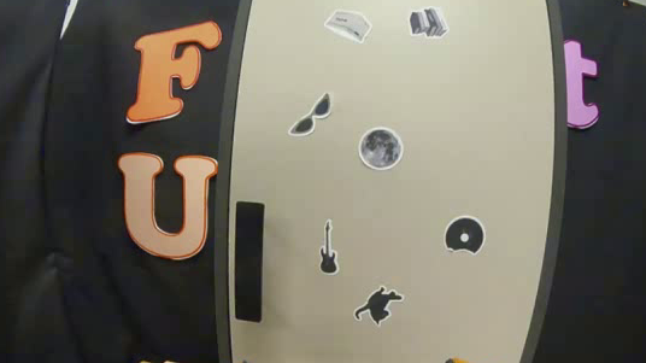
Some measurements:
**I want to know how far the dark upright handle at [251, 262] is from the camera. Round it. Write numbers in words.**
sixteen inches

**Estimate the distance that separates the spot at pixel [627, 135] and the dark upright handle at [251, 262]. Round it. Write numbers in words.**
forty inches

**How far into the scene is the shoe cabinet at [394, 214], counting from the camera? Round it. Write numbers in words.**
fifteen inches

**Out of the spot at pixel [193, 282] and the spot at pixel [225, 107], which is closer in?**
the spot at pixel [225, 107]

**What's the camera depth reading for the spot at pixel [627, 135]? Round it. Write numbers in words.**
thirty-three inches

